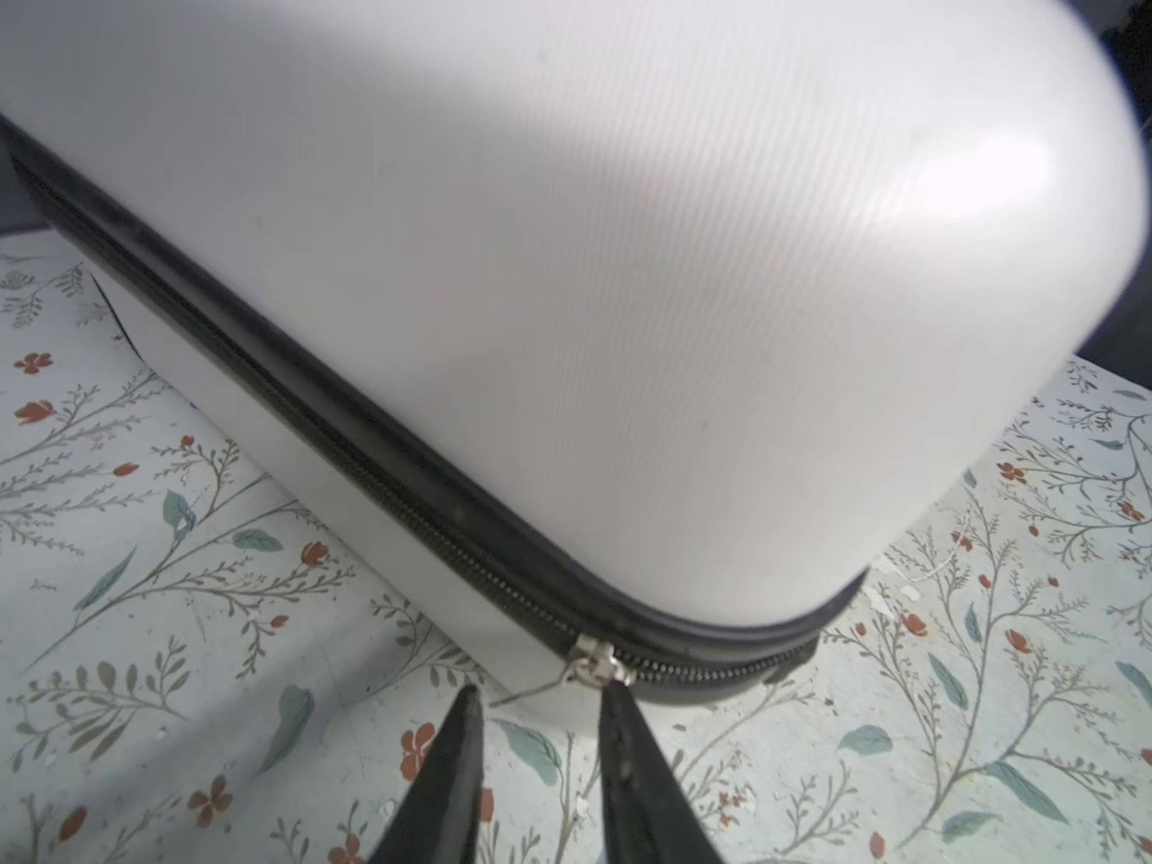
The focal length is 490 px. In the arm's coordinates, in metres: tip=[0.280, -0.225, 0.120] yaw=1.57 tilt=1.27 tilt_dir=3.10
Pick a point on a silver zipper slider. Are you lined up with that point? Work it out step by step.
Silver zipper slider: at (592, 667)
Spot straight below the gripper: (494, 826)
Gap right in the image ~ 0.012 m
Gap up in the image ~ 0.008 m
Image right, in the arm's axes = (cos(yaw), sin(yaw)) = (cos(1.57), sin(1.57)) = (0.001, 1.000)
Image up, in the arm's axes = (-sin(yaw), cos(yaw)) = (-1.000, 0.001)
Move = gap right * image right + gap up * image up = 0.012 * (0.001, 1.000) + 0.008 * (-1.000, 0.001) = (-0.008, 0.012) m
Target = tip + move = (0.280, -0.225) + (-0.008, 0.012) = (0.272, -0.213) m
Length of the move = sqrt((-0.008)**2 + 0.012**2) = 0.014 m
Lined up (within 0.02 m)? 0.014 < 0.02, so yes
